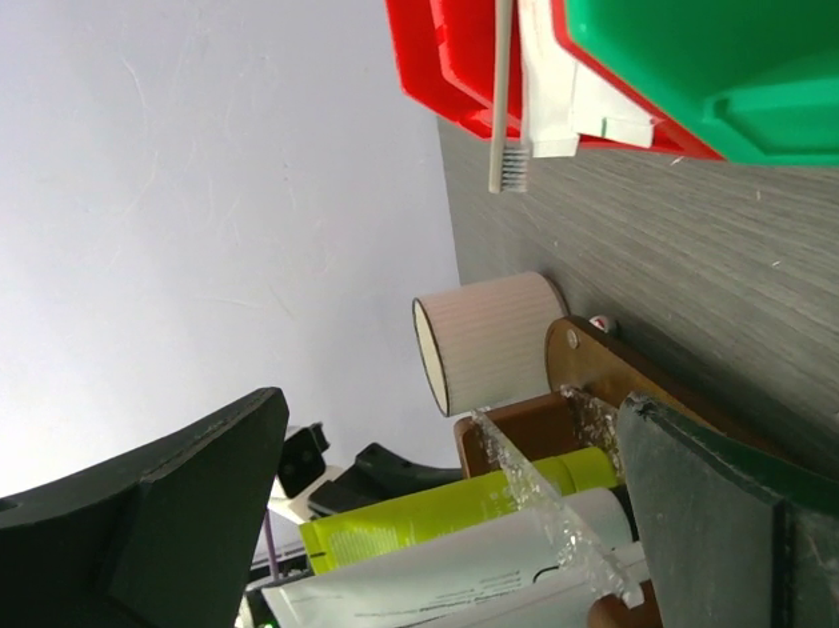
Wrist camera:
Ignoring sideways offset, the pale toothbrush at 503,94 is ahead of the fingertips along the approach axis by 143mm.
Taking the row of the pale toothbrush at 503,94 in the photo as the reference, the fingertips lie below it.
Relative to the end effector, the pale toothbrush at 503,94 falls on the right.
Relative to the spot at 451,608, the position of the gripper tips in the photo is higher.
